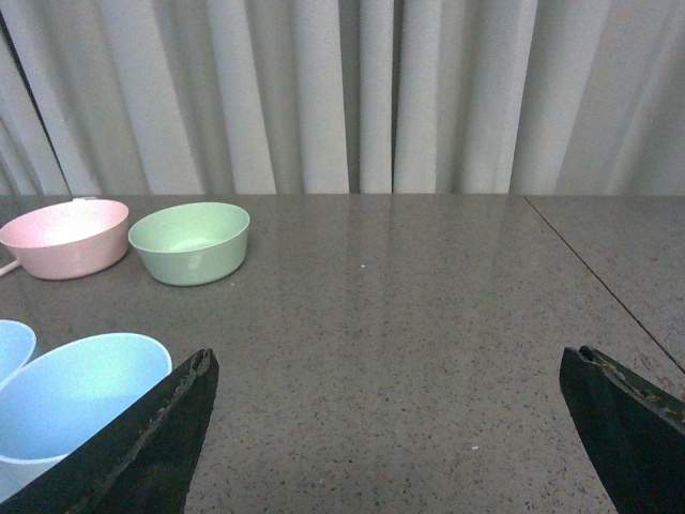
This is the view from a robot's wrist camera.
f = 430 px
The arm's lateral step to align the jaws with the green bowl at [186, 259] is 152 mm left.
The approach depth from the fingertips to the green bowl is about 262 mm.
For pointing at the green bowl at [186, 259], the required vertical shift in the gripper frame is down.
